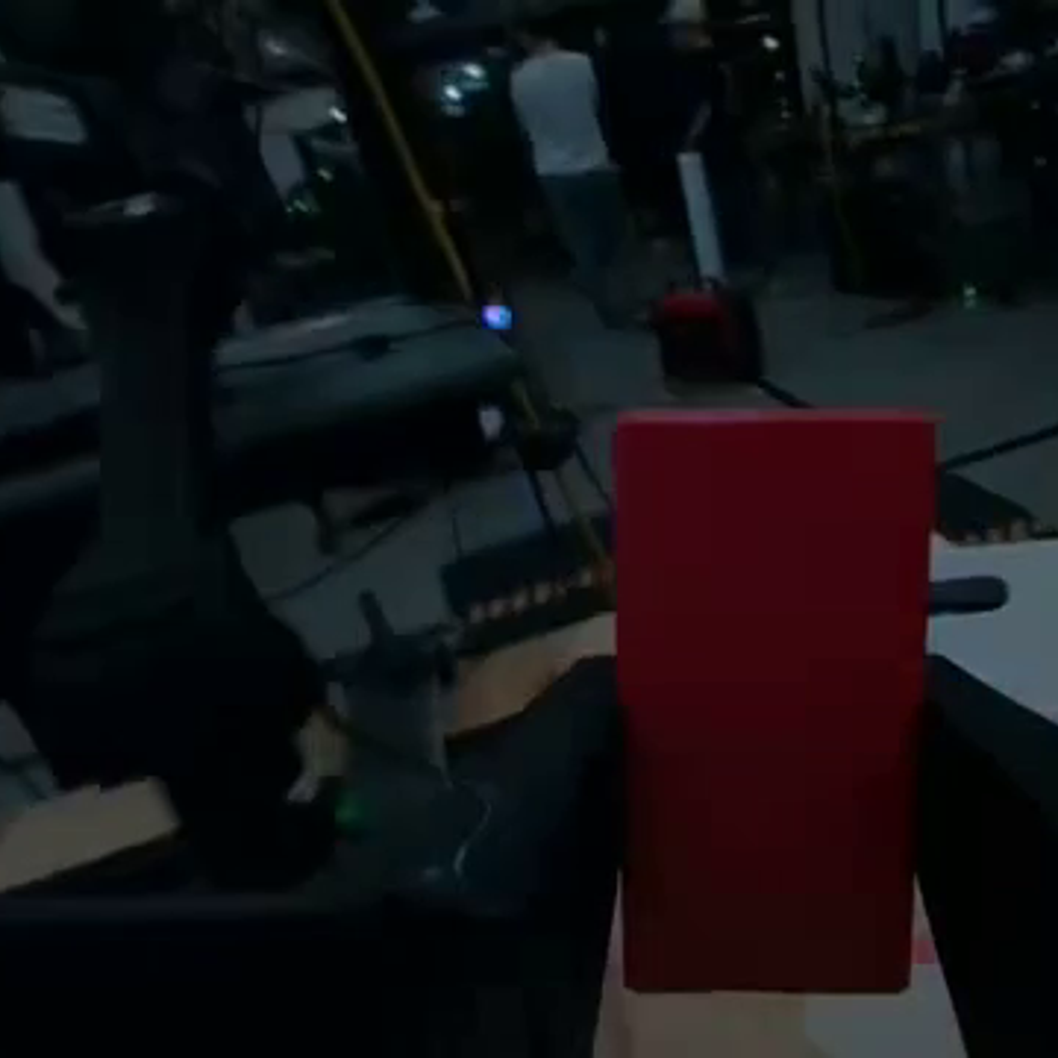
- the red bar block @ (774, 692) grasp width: 2.9 cm
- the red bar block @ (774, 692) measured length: 5.7 cm
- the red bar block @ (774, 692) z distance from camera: 9.1 cm
